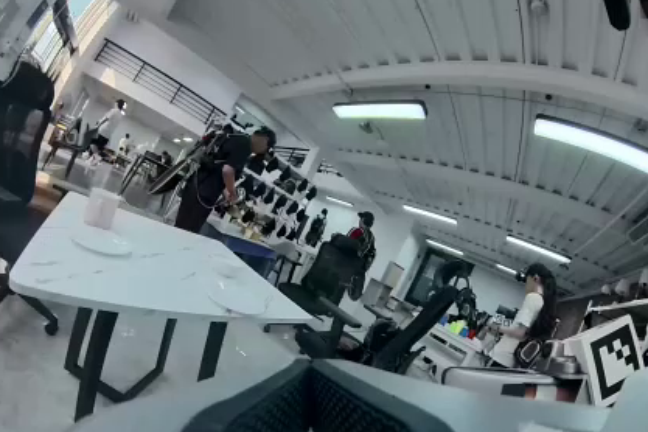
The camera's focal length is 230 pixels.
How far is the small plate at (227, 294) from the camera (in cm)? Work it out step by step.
Real size ≈ 14.6 cm
Opposite edges: (213, 286), (263, 311)
Size in pixels = √((263 - 213)² + (311 - 286)²) = 56 px
Distance from the camera = focal length × real size / size in pixels = 230 × 14.6 / 56 = 60.0 cm
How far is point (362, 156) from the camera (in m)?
4.42
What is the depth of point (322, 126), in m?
4.04
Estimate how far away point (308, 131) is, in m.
4.21
